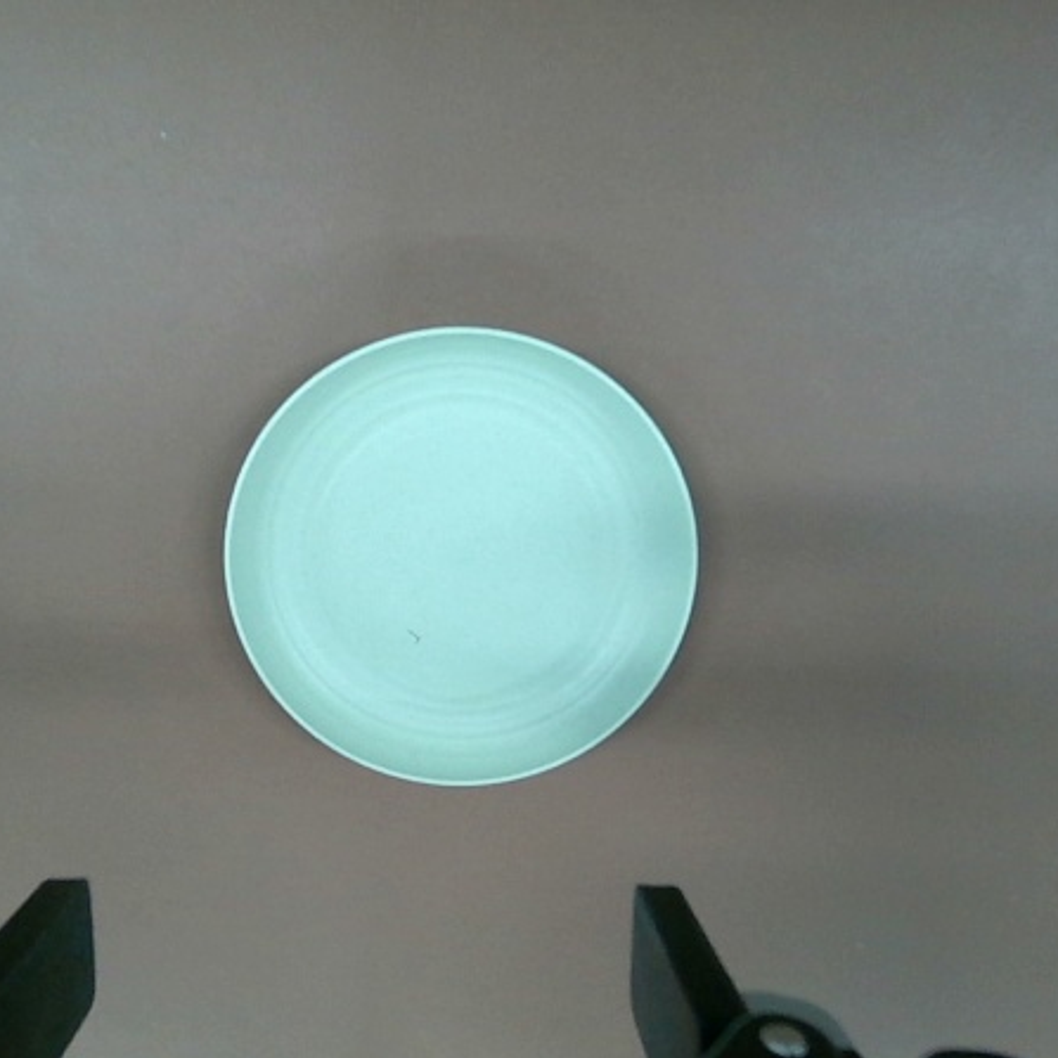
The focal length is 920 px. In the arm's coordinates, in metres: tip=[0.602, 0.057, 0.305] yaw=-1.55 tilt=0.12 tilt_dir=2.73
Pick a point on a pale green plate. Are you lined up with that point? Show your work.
Pale green plate: at (460, 521)
Where the gripper would land: (434, 556)
Gap right in the image ≈ 0.013 m
Gap up in the image ≈ 0.018 m
Image right, in the arm's axes = (cos(yaw), sin(yaw)) = (cos(-1.55), sin(-1.55)) = (0.021, -1.000)
Image up, in the arm's axes = (-sin(yaw), cos(yaw)) = (1.000, 0.021)
Move = gap right × image right + gap up × image up = 0.013 × (0.021, -1.000) + 0.018 × (1.000, 0.021) = (0.018, -0.013) m
Target = tip + move = (0.602, 0.057) + (0.018, -0.013) = (0.620, 0.044) m
Distance to move = √(0.018² + (-0.013)²) = 0.022 m
Lined up (within 0.02 m)? 0.022 ≥ 0.02, so no
